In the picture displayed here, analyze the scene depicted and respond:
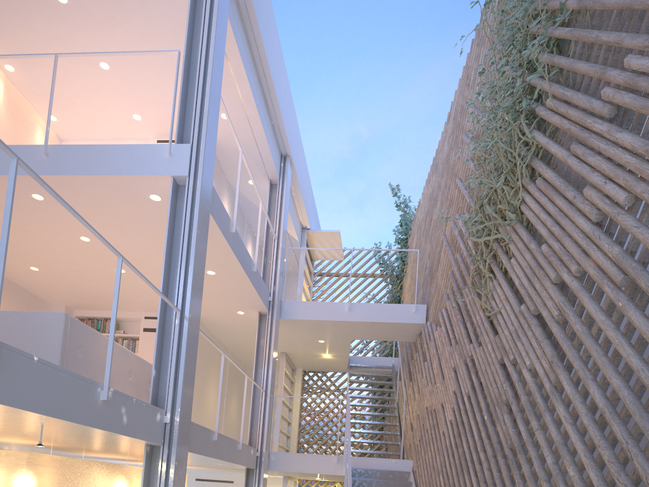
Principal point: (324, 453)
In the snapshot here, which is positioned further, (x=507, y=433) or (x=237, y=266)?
(x=237, y=266)

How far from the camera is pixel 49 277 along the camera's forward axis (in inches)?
157

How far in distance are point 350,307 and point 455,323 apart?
5.04ft

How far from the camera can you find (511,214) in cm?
217

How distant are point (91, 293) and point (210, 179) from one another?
2082 millimetres

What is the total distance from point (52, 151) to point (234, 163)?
199 cm

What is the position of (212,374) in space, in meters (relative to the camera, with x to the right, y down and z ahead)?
(-1.12, -0.79, 5.21)

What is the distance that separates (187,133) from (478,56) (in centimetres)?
199

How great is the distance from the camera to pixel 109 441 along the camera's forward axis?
8.07ft

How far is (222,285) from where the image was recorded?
3.89 metres

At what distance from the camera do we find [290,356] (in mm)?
5756

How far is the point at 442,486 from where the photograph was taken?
3204mm

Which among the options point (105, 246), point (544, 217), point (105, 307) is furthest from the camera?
point (105, 307)

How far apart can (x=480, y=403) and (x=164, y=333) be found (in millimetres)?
1644

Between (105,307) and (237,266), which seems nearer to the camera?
(237,266)

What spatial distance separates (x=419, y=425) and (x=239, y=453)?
145cm

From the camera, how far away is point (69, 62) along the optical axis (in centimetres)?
339

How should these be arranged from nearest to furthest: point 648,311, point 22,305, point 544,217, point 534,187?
point 544,217 → point 534,187 → point 648,311 → point 22,305

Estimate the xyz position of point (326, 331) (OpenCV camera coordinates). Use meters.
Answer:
(0.01, -1.12, 4.81)

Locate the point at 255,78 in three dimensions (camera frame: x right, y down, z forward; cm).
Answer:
(-48, -258, 359)

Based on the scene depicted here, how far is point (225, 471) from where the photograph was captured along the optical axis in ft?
17.6

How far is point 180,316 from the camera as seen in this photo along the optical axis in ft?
8.20

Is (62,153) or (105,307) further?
(105,307)
